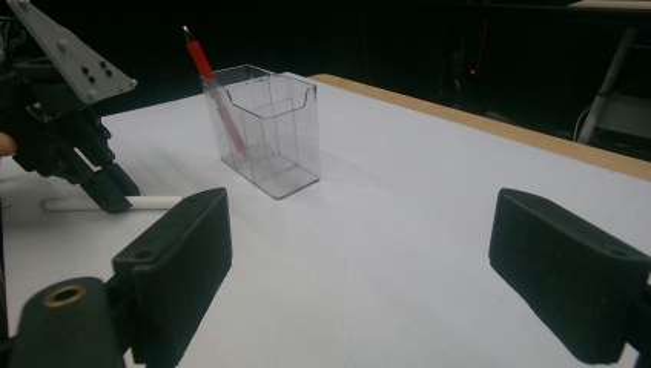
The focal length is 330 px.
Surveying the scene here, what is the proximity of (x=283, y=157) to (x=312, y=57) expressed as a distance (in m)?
1.344

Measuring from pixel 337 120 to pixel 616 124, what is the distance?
153.8 cm

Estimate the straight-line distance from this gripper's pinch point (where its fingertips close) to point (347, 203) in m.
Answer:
0.215

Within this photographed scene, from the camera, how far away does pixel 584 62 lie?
4.968 feet

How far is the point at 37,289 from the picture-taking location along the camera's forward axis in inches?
9.56

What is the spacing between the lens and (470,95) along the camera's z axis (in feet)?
6.924

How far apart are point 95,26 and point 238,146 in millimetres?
909

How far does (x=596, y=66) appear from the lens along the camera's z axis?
153.1 cm

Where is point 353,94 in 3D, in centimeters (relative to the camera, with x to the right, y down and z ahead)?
(5.2, -16.3, 60.8)

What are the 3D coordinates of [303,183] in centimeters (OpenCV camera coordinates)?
(-2.3, -0.1, 34.8)

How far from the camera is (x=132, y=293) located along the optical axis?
2.44 inches

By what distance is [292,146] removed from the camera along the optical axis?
31.8cm

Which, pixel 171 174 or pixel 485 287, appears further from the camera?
pixel 171 174

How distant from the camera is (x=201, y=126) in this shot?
505mm

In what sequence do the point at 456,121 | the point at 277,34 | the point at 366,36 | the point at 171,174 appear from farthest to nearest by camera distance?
the point at 366,36 > the point at 277,34 > the point at 456,121 > the point at 171,174

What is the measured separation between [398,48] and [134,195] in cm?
156.6

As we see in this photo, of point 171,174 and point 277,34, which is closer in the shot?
point 171,174

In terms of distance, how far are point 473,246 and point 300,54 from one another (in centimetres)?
138.6

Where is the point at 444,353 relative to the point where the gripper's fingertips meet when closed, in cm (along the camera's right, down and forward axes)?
(6.1, 9.3, 8.3)

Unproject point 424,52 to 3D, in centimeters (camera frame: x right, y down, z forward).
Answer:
(48.2, -63.8, 161.9)

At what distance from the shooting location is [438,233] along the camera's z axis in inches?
11.25

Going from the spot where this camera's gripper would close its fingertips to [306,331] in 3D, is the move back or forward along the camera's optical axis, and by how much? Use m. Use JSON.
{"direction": "forward", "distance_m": 0.097}

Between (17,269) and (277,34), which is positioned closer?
(17,269)

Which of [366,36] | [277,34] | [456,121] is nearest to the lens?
[456,121]

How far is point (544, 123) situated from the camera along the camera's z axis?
1750 millimetres

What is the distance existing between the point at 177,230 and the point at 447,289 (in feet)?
0.693

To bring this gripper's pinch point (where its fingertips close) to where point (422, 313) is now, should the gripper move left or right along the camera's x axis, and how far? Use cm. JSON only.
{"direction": "right", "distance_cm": 5.5}
